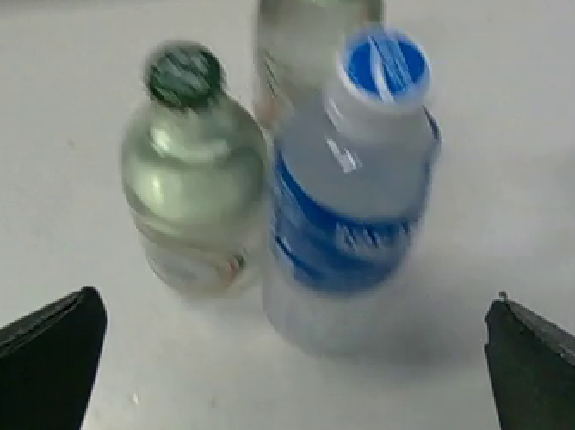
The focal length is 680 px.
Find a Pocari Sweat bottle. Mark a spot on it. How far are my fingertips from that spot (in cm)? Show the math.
Where the fingertips would meet: at (292, 313), depth: about 14.9 cm
Pocari Sweat bottle: at (353, 159), depth: about 21.4 cm
Forward = object depth - fingertip depth = 21.4 - 14.9 = 6.5 cm
Right of the fingertips: about 1.7 cm
Down from the fingertips: about -4.1 cm
Distance = sqrt(forward^2 + right^2 + down^2) = sqrt(6.5^2 + 1.7^2 + (-4.1)^2) = 7.9 cm
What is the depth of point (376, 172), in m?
0.216
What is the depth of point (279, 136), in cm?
24.1
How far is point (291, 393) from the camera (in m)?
0.357
